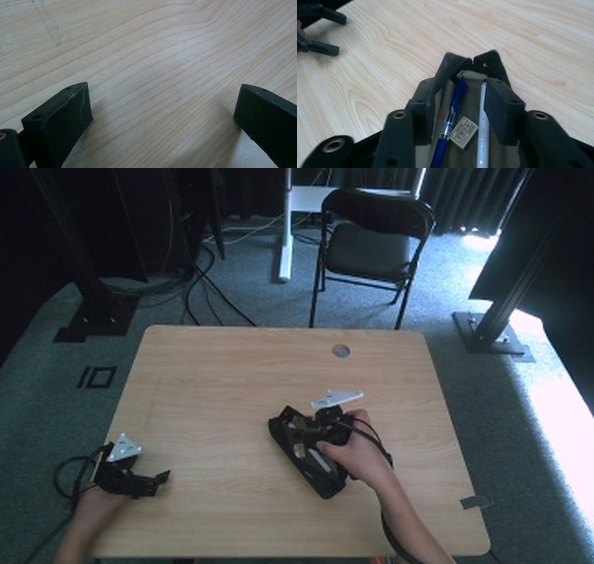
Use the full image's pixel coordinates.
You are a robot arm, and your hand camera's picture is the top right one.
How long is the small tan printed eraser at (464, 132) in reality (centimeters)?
Looks like 3.2 centimeters.
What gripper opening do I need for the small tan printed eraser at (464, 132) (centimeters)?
Just about 2.3 centimeters.
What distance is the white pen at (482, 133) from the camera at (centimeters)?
Roughly 17.8 centimeters from the viewpoint.
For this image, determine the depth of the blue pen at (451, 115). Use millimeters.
191 millimeters from the camera.
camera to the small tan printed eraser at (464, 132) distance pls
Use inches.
I'd say 7.1 inches.
